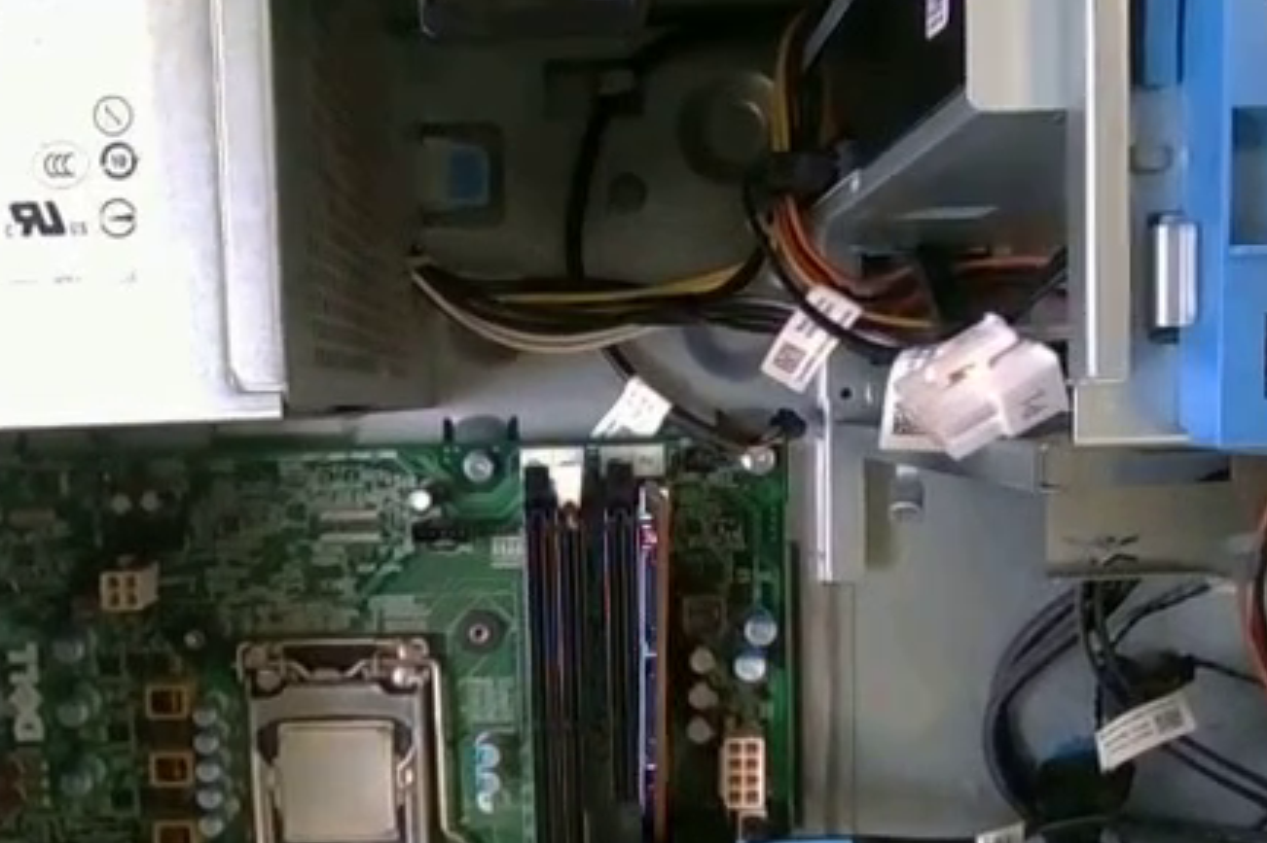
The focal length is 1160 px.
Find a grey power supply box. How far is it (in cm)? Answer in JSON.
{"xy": [16, 141], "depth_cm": 15.4}
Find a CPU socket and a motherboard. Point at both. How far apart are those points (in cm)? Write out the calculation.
CPU socket: pixel (351, 812), depth: about 30.3 cm
Motherboard: pixel (223, 704), depth: about 30.4 cm
Gap in the image plane: about 4.4 cm
Depth gap = 30.4 - 30.3 = 0.1 cm
Total distance = sqrt(gap in the image plane^2 + depth gap^2) = sqrt(4.4^2 + 0.1^2) = 4.4 cm
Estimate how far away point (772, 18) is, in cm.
28.9
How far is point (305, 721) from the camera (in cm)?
30.0
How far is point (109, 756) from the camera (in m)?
0.307
